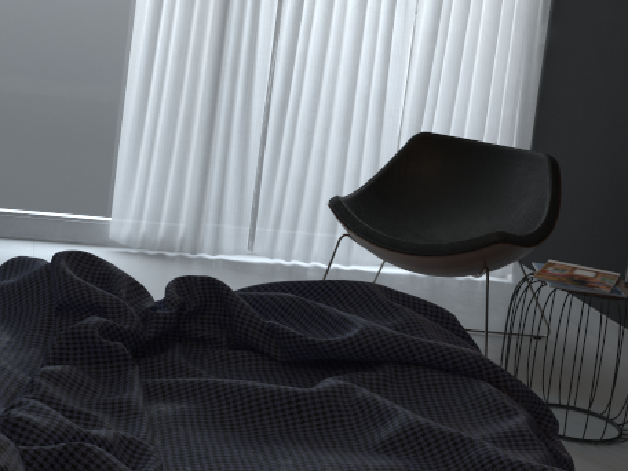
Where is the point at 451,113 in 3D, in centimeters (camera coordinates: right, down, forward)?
(61, -54, 538)

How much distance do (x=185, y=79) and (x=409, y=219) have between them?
1154 millimetres

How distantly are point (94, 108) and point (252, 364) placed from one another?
10.7 feet

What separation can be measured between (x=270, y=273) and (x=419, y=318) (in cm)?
296

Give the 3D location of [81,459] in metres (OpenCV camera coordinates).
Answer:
(-0.27, 0.26, 1.45)

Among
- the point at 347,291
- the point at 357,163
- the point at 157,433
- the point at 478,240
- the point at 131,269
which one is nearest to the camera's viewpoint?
the point at 157,433

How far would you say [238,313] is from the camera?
2.14 metres

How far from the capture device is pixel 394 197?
15.8 ft

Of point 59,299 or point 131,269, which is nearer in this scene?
point 59,299

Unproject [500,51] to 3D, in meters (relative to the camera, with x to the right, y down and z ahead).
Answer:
(0.84, -0.82, 5.43)

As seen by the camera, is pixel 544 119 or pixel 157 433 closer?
pixel 157 433

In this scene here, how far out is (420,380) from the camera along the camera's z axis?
2023 millimetres

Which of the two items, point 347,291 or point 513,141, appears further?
point 513,141

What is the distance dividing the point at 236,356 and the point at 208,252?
3.21 metres

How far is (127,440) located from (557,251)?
3.79m

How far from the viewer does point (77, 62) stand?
16.8ft

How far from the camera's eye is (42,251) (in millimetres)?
5014

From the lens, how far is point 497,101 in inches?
214

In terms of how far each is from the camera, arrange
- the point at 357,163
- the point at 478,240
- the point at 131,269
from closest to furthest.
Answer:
the point at 478,240
the point at 131,269
the point at 357,163

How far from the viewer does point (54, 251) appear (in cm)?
504

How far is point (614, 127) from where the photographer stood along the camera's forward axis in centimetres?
478

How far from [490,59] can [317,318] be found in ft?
11.2

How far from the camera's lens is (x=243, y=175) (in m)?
5.25
